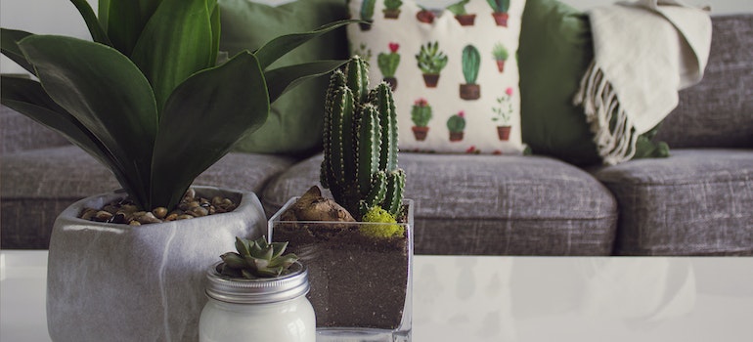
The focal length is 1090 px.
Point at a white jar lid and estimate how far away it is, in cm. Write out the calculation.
Location: (258, 286)
Edges: (206, 289), (308, 284)
Size in the image = sqrt((308 - 206)^2 + (289 - 284)^2) = 102 px
Actual size: about 7.4 cm
Depth = focal length * actual size / size in the image = 1090 * 7.4 / 102 = 79.1 cm
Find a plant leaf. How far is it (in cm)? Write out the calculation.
Location: (101, 100)
Edges: (48, 35), (150, 203)
Size in the image = sqrt((150 - 48)^2 + (203 - 35)^2) = 197 px
Actual size: about 14.5 cm
Depth = focal length * actual size / size in the image = 1090 * 14.5 / 197 = 80.2 cm
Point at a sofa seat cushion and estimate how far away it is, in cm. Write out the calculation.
Location: (488, 203)
Edges: (271, 183), (614, 218)
Size in the image = sqrt((614 - 271)^2 + (218 - 183)^2) = 345 px
Actual size: about 56.1 cm
Depth = focal length * actual size / size in the image = 1090 * 56.1 / 345 = 177.2 cm
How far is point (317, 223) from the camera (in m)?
0.894
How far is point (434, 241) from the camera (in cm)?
175.0
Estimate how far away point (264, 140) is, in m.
2.216
